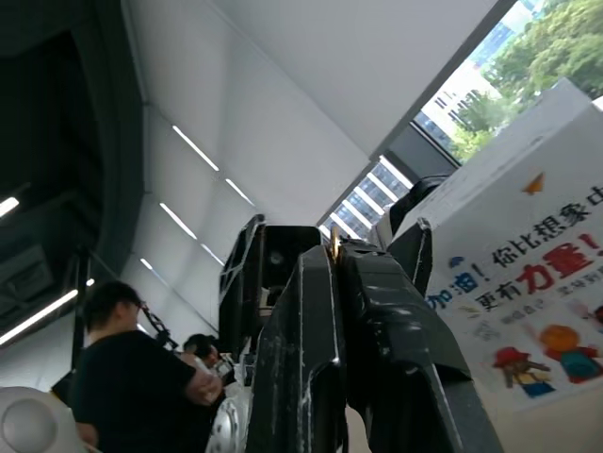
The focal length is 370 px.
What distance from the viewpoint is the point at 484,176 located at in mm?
227

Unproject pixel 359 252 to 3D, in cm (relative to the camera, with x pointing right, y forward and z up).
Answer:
(1.4, 8.3, -0.6)

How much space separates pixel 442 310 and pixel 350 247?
0.202m

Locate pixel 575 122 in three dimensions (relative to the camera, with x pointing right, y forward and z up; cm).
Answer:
(13.2, 17.2, 4.9)

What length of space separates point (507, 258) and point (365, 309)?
0.192 meters

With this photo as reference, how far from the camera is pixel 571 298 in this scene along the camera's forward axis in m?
0.208

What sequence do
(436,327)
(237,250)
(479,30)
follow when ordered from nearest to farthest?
(436,327) → (237,250) → (479,30)

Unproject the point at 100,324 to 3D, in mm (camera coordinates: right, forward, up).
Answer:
(-671, 1266, -335)

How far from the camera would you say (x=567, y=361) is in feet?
0.743

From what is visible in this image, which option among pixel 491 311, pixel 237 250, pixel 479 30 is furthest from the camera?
pixel 479 30

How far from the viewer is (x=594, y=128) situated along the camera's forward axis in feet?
0.552

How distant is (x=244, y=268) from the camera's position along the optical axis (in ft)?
0.480

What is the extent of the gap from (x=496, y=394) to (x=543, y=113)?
0.653 feet

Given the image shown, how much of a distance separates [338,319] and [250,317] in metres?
0.090

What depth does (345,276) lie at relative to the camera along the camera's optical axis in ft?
0.261

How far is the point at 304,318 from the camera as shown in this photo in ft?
0.207

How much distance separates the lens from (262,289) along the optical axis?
0.187 metres

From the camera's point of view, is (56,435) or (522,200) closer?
(522,200)

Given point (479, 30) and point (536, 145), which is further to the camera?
point (479, 30)

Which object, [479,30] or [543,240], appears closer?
[543,240]

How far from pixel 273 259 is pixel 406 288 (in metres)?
0.143

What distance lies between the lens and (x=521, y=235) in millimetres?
208

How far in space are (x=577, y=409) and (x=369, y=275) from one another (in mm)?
254
